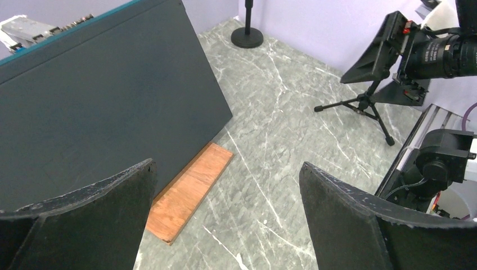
Operator: In the image, going from the small tripod stand at (363, 98) to the wooden block at (176, 202), is the direction up or down?
Robot: Down.
Operator: Left or right: which way does the small tripod stand at (363, 98) travel to reach the wooden block at (176, 202) in this shot?
Robot: Left.
Operator: is a 10 cm opening between the fingers too small for the wooden block at (176, 202)? True or false?
Robot: False.
